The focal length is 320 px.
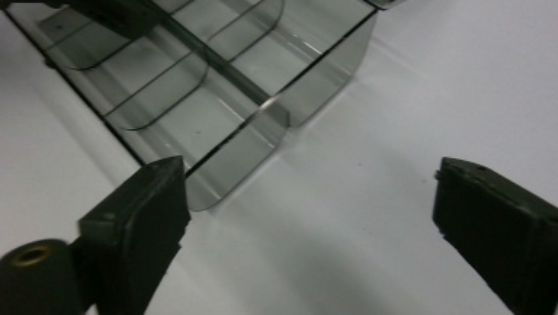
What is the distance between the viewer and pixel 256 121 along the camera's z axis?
0.123m

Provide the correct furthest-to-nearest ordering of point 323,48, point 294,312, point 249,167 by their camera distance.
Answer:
point 323,48 → point 249,167 → point 294,312

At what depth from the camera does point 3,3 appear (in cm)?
12.9

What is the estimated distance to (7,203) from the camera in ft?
0.525

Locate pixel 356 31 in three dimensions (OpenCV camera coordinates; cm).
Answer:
(3.5, -5.6, 13.9)

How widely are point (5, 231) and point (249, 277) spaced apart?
0.121m

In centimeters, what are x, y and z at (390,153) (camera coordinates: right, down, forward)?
(5.7, -0.2, 16.1)

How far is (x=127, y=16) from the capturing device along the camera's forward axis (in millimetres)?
165

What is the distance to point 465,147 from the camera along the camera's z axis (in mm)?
160

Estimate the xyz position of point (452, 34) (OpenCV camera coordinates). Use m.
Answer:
(0.107, -0.076, 0.191)

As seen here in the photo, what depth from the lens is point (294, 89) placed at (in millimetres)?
130

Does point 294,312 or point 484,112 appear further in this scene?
point 484,112

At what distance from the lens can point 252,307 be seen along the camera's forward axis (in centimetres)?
13.5

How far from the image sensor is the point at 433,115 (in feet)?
0.553

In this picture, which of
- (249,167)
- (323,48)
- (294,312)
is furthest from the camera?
(323,48)

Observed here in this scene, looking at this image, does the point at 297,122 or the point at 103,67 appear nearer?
the point at 297,122

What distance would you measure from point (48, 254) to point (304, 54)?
6.42 inches

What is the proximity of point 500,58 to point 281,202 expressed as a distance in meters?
0.155

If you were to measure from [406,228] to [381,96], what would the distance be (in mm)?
73

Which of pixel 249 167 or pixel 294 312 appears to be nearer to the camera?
pixel 294 312

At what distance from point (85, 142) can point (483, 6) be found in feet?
0.837

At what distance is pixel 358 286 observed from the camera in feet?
0.448

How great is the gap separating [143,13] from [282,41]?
7.9cm
